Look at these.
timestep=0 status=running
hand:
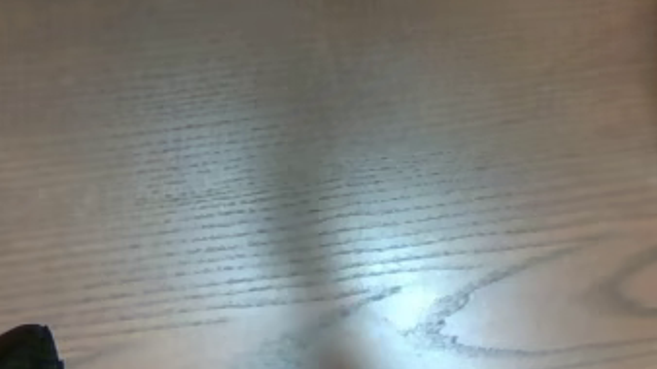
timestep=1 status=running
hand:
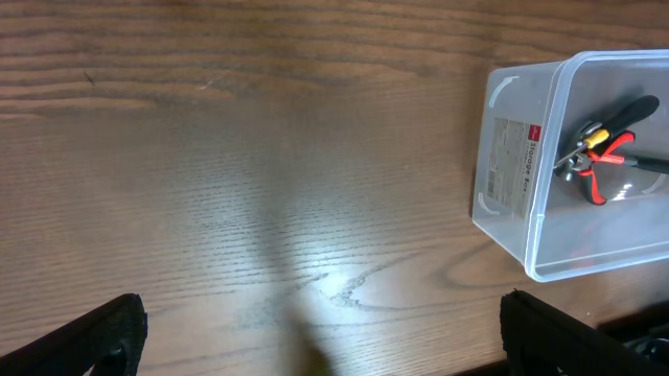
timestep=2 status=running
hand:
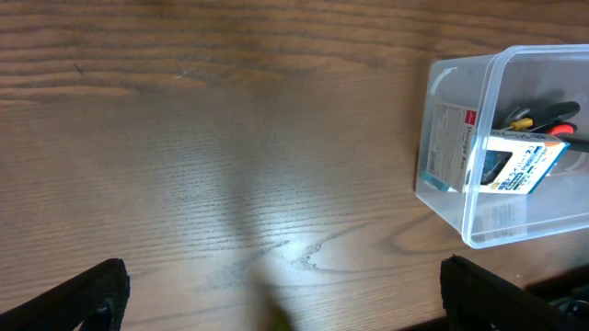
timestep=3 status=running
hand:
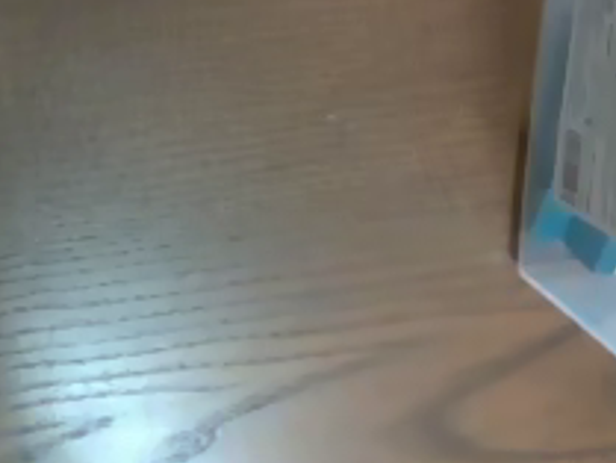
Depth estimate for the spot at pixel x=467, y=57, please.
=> 35.2 centimeters
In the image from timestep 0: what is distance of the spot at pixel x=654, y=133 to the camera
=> 33.5 centimeters
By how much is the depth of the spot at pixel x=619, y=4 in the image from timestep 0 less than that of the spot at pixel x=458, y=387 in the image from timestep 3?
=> 10.3 centimeters
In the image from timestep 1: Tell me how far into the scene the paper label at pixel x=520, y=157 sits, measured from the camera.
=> 28.2 centimeters
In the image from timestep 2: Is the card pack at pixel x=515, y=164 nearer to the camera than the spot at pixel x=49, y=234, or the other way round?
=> the spot at pixel x=49, y=234
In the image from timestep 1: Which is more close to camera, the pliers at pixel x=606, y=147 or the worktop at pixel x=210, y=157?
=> the worktop
